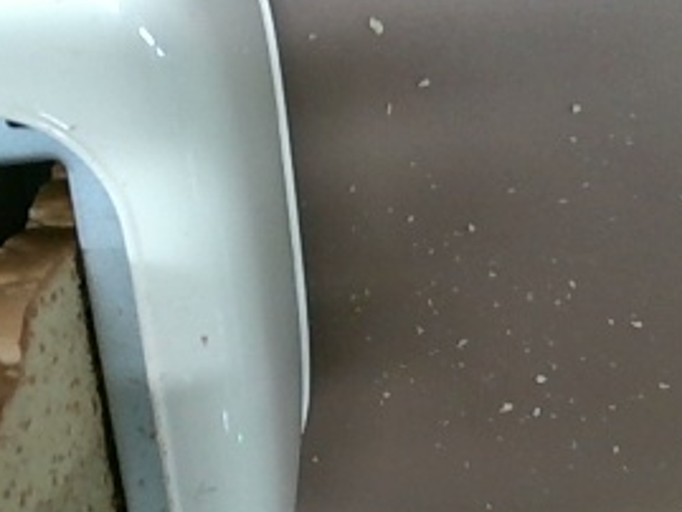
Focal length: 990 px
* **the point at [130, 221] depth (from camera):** 19.4 centimetres
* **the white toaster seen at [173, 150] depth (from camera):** 19.3 centimetres
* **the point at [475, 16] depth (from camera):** 34.2 centimetres
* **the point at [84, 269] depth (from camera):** 20.4 centimetres
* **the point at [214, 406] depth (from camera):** 21.0 centimetres
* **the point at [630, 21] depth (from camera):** 34.4 centimetres
